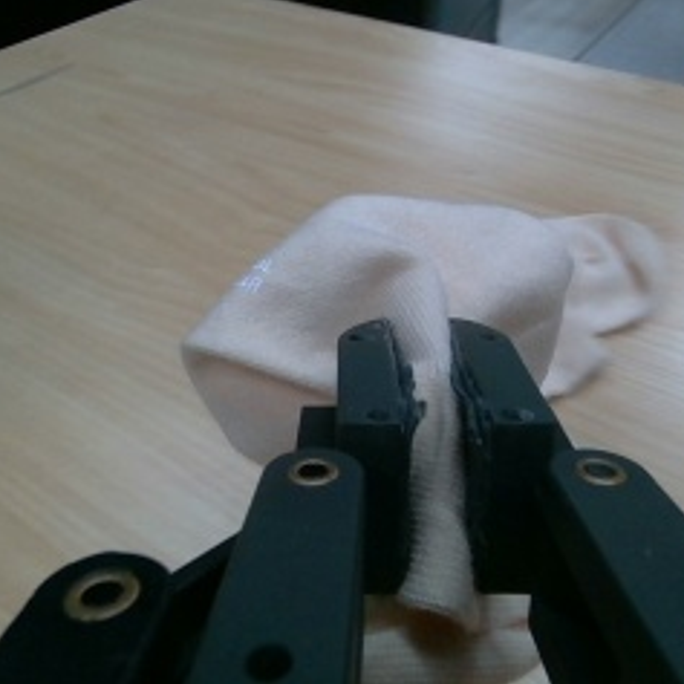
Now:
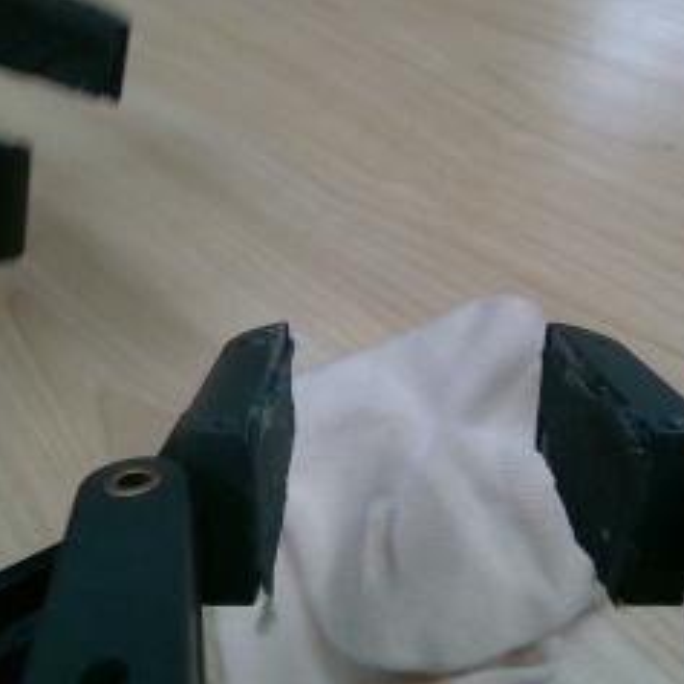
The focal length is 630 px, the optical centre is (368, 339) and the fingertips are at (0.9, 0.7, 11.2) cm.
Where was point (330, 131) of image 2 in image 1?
[107, 231]
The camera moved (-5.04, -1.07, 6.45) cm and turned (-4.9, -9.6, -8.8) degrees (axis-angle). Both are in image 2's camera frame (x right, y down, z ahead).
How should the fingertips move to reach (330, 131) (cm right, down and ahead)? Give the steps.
In image 1: (107, 231)
Lens distortion: small
Without the rotation = (107, 231) rotated by (4.9, 9.6, 8.8) degrees = (242, 152)
Parallax in x = 242 − 330 = -88 px
Pixels from centre = 242 − 368 = -126 px
Depth = (focal length × move right − pixels from centre × move ahead) ÷ parallax = (630 × (-5.04) − (-126) × 6.45) ÷ (-88) = (-3175.2 − (-812.7)) ÷ (-88) = -2362.5 ÷ (-88) = 26.8 cm
Right of the camera = (x − centre x) × depth ÷ focal length = (330 − 368) × 26.8 ÷ 630 = -1.6 cm
Down from the camera = (y − centre y) × depth ÷ focal length = (131 − 339) × 26.8 ÷ 630 = -8.8 cm
From the fingertips = (right, down, depth) − fingertips = (-1.6, -8.8, 26.8) − (0.9, 0.7, 11.2) = (-2.5, -9.5, 15.6) cm
Between the fingers? no
